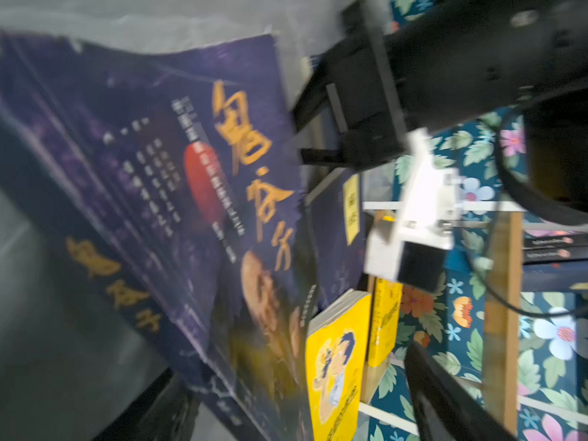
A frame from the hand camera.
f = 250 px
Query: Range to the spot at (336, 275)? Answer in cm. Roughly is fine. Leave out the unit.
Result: 31
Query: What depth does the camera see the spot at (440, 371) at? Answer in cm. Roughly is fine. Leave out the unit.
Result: 7
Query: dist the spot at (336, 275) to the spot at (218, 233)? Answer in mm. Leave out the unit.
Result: 225
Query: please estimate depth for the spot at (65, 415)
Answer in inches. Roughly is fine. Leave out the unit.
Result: 4
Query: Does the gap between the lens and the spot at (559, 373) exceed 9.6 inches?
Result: yep
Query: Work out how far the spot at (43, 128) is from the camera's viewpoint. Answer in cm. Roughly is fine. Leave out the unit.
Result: 6
